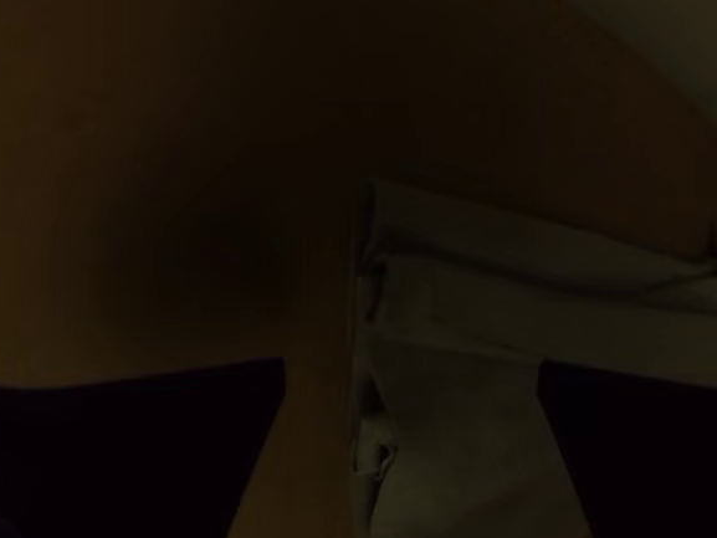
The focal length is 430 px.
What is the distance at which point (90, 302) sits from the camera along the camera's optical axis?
12.4 cm

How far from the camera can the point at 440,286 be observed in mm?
163

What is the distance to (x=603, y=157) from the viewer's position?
10.99 inches

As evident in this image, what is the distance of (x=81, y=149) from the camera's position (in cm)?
12.7

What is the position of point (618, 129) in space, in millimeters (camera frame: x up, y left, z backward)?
(120, -218, -304)

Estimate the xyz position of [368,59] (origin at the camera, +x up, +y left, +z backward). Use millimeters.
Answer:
(101, -3, -190)

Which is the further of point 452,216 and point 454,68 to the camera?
point 454,68

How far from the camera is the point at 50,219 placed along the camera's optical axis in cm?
12.0

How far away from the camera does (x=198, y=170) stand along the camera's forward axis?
5.81 inches

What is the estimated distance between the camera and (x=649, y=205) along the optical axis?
309 millimetres

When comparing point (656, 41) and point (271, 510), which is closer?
point (271, 510)

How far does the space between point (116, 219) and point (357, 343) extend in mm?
97

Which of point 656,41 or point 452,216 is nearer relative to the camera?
point 452,216

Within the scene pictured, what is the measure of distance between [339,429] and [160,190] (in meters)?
0.11

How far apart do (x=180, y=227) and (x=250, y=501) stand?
0.328 ft

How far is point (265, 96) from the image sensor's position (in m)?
0.16

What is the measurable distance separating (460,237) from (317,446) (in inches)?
3.97
